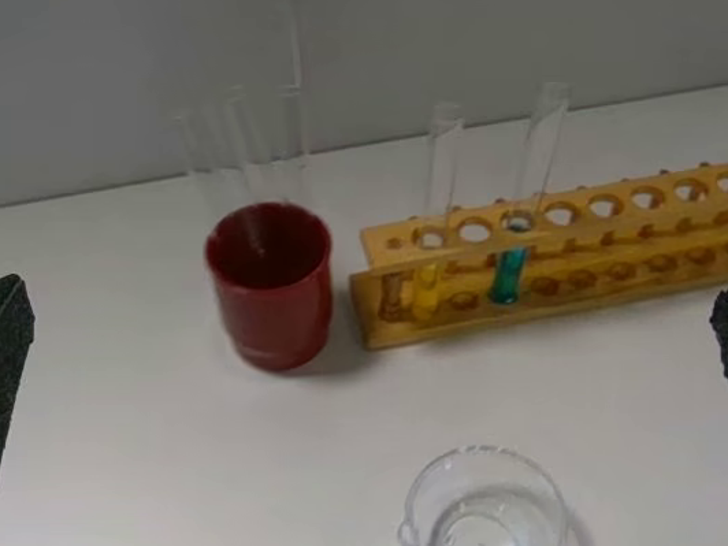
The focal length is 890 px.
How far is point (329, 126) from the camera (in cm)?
74.3
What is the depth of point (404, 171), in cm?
71.5
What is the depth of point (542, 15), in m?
0.690
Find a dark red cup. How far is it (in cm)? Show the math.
Position in the image: (266, 248)
Edge pixels: (267, 203), (271, 369)
Span in the image = √((271 − 267)² + (369 − 203)²) = 166 px
Real span ≈ 11.2 cm
Depth = focal length × real span ÷ span in the image = 890 × 11.2 ÷ 166 = 60.0 cm
